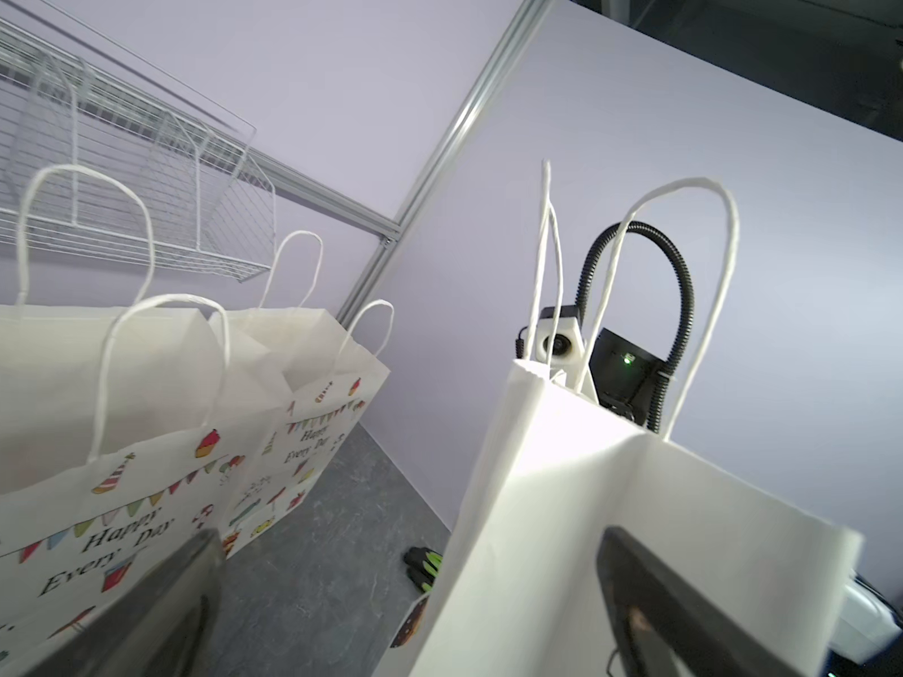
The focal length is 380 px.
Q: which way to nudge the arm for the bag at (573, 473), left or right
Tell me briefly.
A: Right, as far as I can tell.
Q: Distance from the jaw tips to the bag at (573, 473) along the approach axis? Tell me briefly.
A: About 43 mm, forward only.
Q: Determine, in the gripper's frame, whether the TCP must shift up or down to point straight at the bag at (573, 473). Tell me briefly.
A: It's down in the gripper's frame.
